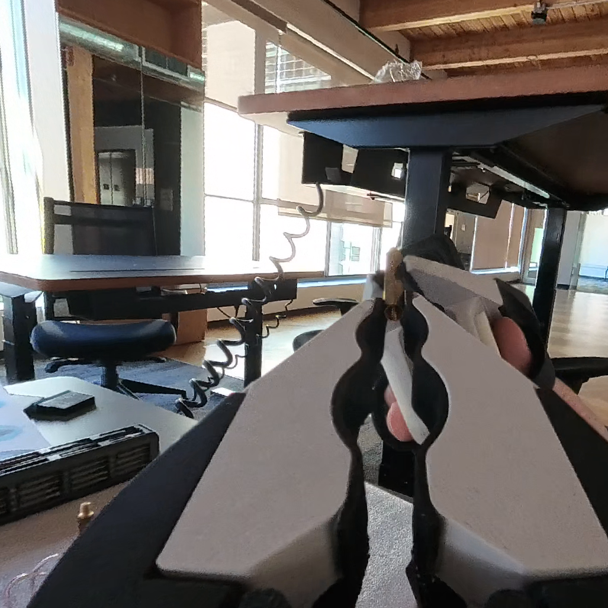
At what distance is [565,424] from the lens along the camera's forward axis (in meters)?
0.078

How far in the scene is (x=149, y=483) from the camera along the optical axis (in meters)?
0.081

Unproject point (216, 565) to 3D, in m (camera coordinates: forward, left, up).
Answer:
(0.066, 0.011, -0.036)

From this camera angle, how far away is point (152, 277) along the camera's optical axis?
1.638 meters

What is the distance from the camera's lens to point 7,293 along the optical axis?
165.0 cm

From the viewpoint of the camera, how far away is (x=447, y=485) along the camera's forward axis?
0.070 metres

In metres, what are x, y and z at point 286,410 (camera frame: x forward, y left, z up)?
(0.092, 0.002, -0.021)

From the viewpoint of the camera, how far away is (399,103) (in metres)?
0.735

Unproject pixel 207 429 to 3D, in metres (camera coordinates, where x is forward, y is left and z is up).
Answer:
(0.090, 0.016, -0.023)

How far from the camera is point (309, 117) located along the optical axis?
2.918 ft

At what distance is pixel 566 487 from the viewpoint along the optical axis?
0.066m

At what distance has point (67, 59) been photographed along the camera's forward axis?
10.072ft
